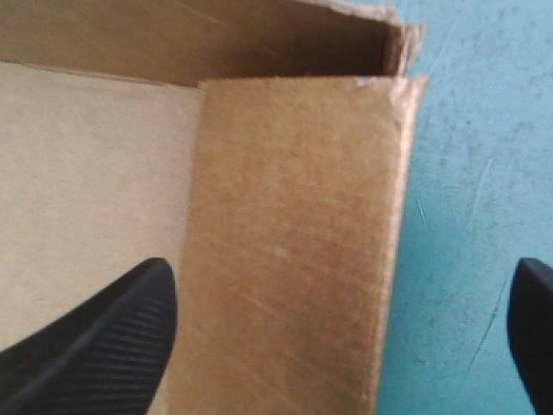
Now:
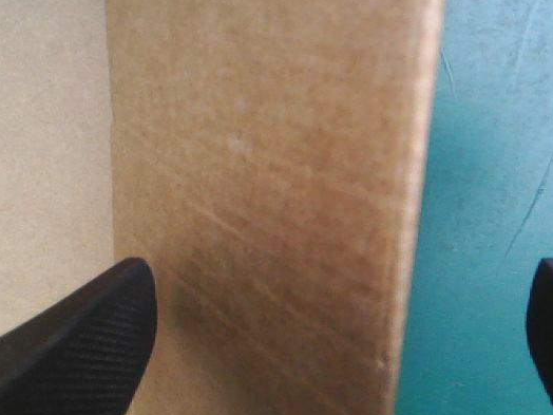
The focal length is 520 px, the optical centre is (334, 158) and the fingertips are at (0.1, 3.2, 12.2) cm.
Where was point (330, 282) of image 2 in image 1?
[335, 343]
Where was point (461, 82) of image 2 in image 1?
[432, 224]
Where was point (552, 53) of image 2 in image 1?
[498, 207]
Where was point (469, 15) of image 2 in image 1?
[437, 175]
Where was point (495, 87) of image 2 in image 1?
[457, 229]
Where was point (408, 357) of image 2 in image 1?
out of view
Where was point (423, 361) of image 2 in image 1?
out of view
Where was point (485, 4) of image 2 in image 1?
[449, 168]
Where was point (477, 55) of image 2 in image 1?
[443, 205]
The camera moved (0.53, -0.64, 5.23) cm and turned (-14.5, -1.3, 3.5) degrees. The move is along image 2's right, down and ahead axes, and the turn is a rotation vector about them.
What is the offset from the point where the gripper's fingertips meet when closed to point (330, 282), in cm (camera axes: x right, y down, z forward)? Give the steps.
Match in image 1: (335, 343)
Lens distortion: small
With the camera's turn undone = (335, 343) rotated by (14.5, 1.3, -3.5) degrees = (353, 204)
Shift in y = 204 - 282 = -78 px
Pixels from centre = 204 - 158 = 46 px
Depth = (focal length * move down - pixels from centre * move ahead) / shift = (520 * (-0.64) - 46 * 5.23) / (-78) = (-332.8 - 240.58) / (-78) = -573.38 / (-78) = 7.4 cm
Right of the camera = (x - centre x) * depth / focal length = (330 - 334) * 7.4 / 520 = -0.1 cm
Down from the camera = (y - centre y) * depth / focal length = (282 - 158) * 7.4 / 520 = 1.8 cm
From the fingertips = (right, down, depth) - fingertips = (-0.1, 1.8, 7.4) - (0.1, 3.2, 12.2) = (-0.2, -1.4, -4.8) cm
Would closing now pinch that exact spot? no
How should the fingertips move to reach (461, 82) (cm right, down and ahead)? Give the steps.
Match in image 1: (432, 224)
Lens distortion: small
With the camera's turn undone = (432, 224) rotated by (14.5, 1.3, -3.5) degrees = (444, 85)
Shift in x = 444 - 461 = -17 px
Pixels from centre = 444 - 334 = 110 px
Depth = (focal length * move right - pixels from centre * move ahead) / shift = (520 * 0.53 - 110 * 5.23) / (-17) = (275.6 - 575.3) / (-17) = -299.7 / (-17) = 17.6 cm
Right of the camera = (x - centre x) * depth / focal length = (461 - 334) * 17.6 / 520 = 4.3 cm
Down from the camera = (y - centre y) * depth / focal length = (82 - 158) * 17.6 / 520 = -2.6 cm
From the fingertips = (right, down, depth) - fingertips = (4.3, -2.6, 17.6) - (0.1, 3.2, 12.2) = (4.2, -5.8, 5.4) cm
Would closing now pinch that exact spot? no
